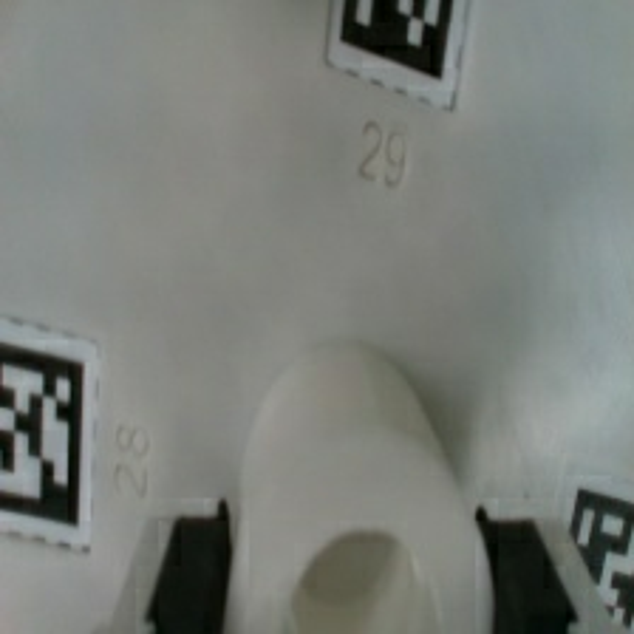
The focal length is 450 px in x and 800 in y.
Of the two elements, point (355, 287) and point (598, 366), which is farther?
point (598, 366)

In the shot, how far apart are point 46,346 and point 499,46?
10.8 cm

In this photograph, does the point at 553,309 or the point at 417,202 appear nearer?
the point at 417,202

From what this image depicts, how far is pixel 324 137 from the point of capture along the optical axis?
0.10m

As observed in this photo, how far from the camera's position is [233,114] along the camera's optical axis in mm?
98

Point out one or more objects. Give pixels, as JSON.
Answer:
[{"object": "white hollow stub", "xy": [346, 454]}]

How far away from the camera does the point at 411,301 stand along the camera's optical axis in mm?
89

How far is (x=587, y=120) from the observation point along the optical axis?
0.338ft

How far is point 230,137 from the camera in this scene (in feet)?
0.32

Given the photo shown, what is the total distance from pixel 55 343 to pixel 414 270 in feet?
0.27

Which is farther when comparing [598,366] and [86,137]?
[598,366]

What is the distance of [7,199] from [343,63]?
7.5cm

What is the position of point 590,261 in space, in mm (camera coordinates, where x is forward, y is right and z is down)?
(109, 65, -7)

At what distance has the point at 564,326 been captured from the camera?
0.363 feet

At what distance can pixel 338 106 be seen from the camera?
0.10 meters

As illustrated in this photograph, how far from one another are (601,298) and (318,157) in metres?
0.07

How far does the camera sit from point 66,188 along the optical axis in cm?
9.6

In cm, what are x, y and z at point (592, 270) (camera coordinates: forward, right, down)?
(10.9, 6.6, -0.6)
